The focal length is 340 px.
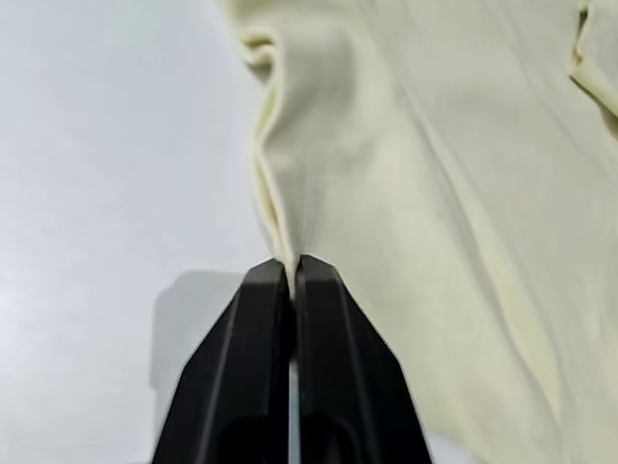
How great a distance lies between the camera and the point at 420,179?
133 mm

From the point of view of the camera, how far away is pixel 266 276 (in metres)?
0.078

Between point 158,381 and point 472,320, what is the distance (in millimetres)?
106

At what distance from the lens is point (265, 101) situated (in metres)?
0.114

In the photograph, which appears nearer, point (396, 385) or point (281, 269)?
point (396, 385)

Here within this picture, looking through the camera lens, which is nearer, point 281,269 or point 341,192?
point 281,269

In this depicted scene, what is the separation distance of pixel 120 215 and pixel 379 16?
0.443 ft

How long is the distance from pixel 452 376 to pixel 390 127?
0.315ft

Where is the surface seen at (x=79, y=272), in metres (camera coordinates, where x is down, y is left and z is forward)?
(0.011, 0.060, 0.090)

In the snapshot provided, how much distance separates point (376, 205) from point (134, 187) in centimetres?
7.8

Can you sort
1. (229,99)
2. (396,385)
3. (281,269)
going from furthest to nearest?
1. (229,99)
2. (281,269)
3. (396,385)

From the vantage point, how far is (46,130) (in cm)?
9.7

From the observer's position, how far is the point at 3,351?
79 millimetres

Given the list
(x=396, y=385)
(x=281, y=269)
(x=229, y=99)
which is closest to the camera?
(x=396, y=385)

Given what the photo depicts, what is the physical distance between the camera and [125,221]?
0.320 feet

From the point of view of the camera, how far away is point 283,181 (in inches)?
4.20

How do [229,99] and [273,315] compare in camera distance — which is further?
[229,99]

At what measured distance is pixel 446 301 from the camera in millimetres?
121

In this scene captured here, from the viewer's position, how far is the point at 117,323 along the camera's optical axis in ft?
0.292

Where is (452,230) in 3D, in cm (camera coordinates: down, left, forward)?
(0.0, -5.5, 13.0)

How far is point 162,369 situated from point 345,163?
0.086 metres

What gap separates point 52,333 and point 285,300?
5.9 cm

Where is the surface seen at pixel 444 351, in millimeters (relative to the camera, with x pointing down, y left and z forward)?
(42, -48, 116)
